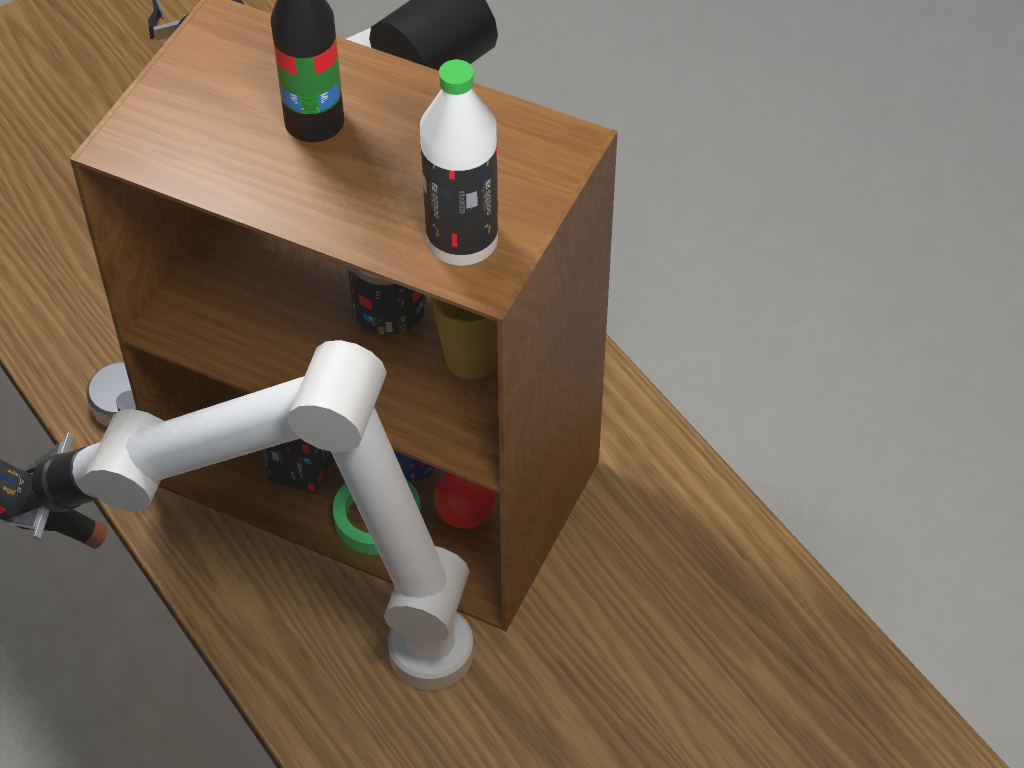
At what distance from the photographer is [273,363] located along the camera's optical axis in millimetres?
2171

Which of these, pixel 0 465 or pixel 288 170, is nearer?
pixel 288 170

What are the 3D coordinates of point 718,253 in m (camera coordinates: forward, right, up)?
(3.735, 0.388, 0.245)

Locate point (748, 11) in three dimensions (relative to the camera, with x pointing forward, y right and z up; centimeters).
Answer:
(412.4, 49.1, 77.3)

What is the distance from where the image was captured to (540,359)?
6.608 feet

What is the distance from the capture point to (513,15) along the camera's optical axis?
4119 millimetres

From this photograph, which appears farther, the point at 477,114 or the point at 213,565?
the point at 213,565

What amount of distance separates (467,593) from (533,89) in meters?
1.862

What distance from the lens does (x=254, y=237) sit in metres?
2.278

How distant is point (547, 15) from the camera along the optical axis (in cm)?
411.9

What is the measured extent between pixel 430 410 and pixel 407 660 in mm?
307

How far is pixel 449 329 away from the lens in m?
2.080

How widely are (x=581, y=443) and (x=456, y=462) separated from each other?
0.271 m

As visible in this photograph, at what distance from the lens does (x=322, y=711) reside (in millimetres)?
2247

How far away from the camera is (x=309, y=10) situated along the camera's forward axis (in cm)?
184.6

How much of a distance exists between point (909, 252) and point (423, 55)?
1671 millimetres

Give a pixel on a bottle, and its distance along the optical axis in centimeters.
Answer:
(26, 501), 223.6 centimeters

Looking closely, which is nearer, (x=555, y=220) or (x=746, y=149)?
(x=555, y=220)
